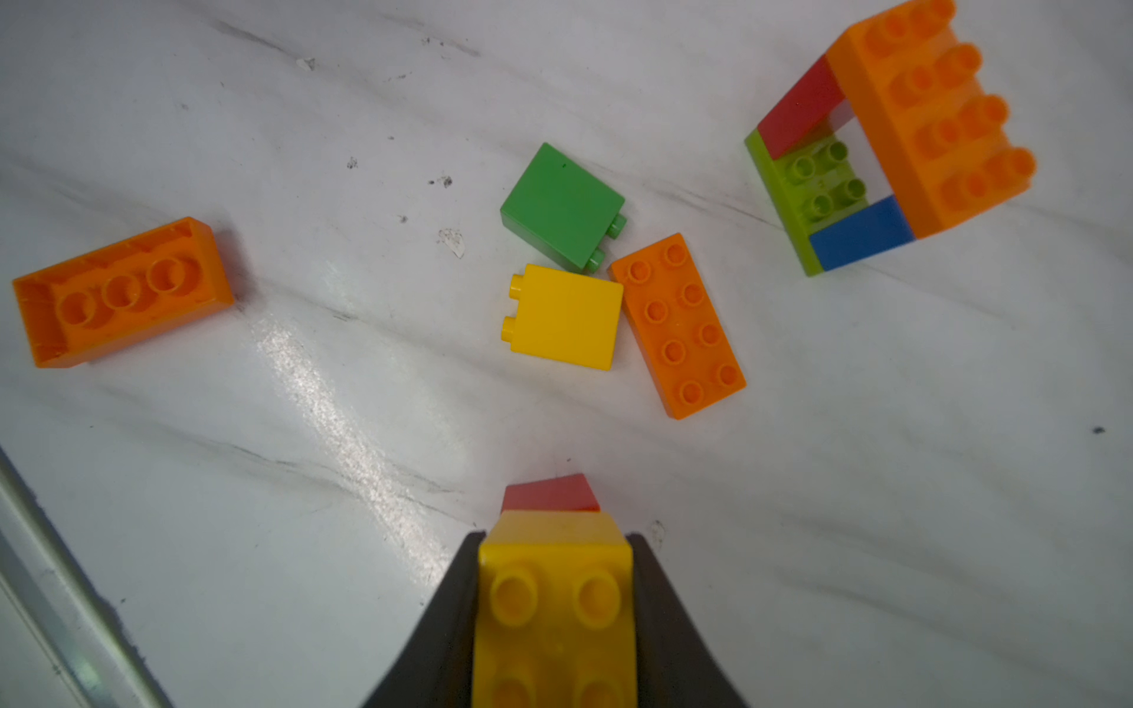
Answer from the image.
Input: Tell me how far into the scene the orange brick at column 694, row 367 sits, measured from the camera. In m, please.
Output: 0.154 m
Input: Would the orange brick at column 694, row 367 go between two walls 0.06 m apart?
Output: yes
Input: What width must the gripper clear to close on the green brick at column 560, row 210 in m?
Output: 0.038 m
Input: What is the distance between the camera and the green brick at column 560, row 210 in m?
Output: 0.151 m
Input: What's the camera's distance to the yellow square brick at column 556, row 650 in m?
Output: 0.074 m
